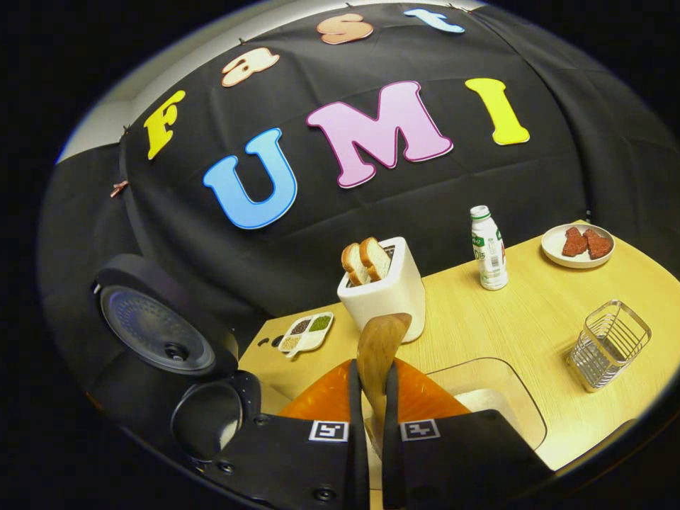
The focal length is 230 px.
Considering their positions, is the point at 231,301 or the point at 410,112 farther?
the point at 231,301

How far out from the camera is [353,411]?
79mm

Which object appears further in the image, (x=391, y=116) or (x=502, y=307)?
(x=391, y=116)

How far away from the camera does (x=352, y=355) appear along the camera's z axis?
440 millimetres

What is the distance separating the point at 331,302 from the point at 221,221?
0.50 metres

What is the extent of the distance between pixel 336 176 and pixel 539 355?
673mm

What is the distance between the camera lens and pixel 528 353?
0.762 feet

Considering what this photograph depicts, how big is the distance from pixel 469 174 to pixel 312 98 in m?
0.55

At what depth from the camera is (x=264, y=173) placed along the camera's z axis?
63.7 centimetres

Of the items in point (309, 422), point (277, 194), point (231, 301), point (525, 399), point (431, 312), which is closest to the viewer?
point (309, 422)

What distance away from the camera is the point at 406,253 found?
0.46 m

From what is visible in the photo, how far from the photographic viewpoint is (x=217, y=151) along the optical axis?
615 mm

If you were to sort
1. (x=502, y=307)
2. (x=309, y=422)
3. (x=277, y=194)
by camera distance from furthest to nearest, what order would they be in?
(x=277, y=194), (x=502, y=307), (x=309, y=422)

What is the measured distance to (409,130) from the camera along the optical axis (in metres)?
0.54

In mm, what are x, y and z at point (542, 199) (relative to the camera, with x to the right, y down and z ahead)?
(677, -226, 524)

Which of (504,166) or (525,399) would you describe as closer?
(525,399)

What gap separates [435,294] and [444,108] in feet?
2.02

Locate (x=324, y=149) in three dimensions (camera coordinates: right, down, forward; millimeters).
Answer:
(-53, -344, 598)

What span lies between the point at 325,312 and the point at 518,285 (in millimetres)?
541

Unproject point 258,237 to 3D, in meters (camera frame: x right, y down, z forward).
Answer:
(-0.272, -0.065, 0.720)

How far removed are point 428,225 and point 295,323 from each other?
1.715 feet

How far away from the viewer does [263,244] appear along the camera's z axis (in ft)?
2.38

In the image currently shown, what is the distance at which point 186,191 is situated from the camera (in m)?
0.68
